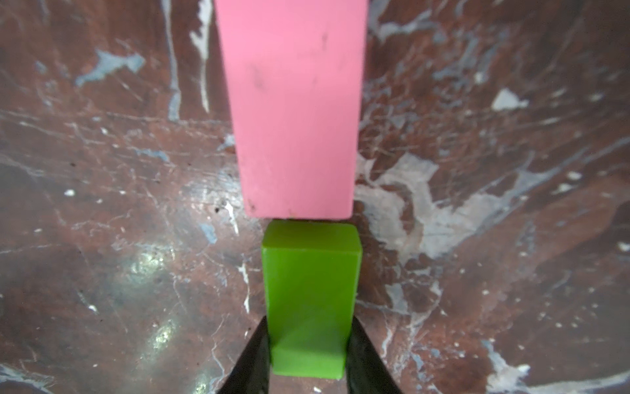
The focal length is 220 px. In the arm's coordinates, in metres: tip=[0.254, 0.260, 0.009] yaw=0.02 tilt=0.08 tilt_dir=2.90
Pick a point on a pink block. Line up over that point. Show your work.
Pink block: at (293, 102)
Going straight down, the gripper lands at: (309, 324)
Offset right in the image ≈ -0.003 m
Offset up in the image ≈ 0.083 m
Image right, in the arm's axes = (cos(yaw), sin(yaw)) = (cos(0.02), sin(0.02)) = (1.000, 0.020)
Image up, in the arm's axes = (-sin(yaw), cos(yaw)) = (-0.020, 1.000)
Move = offset right × image right + offset up × image up = -0.003 × (1.000, 0.020) + 0.083 × (-0.020, 1.000) = (-0.005, 0.083) m
Target = tip + move = (0.254, 0.260) + (-0.005, 0.083) = (0.249, 0.343) m
Length of the move = √((-0.005)² + 0.083²) = 0.083 m
Lined up before moving (within 0.02 m)? 0.083 ≥ 0.02, so no
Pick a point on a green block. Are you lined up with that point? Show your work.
Green block: at (310, 289)
Going straight down, the gripper lands at: (309, 324)
Offset right in the image ≈ 0.001 m
Offset up in the image ≈ 0.031 m
Image right, in the arm's axes = (cos(yaw), sin(yaw)) = (cos(0.02), sin(0.02)) = (1.000, 0.020)
Image up, in the arm's axes = (-sin(yaw), cos(yaw)) = (-0.020, 1.000)
Move = offset right × image right + offset up × image up = 0.001 × (1.000, 0.020) + 0.031 × (-0.020, 1.000) = (0.000, 0.031) m
Target = tip + move = (0.254, 0.260) + (0.000, 0.031) = (0.254, 0.291) m
Length of the move = √(0.000² + 0.031²) = 0.031 m
Lined up (within 0.02 m)? 0.031 ≥ 0.02, so no
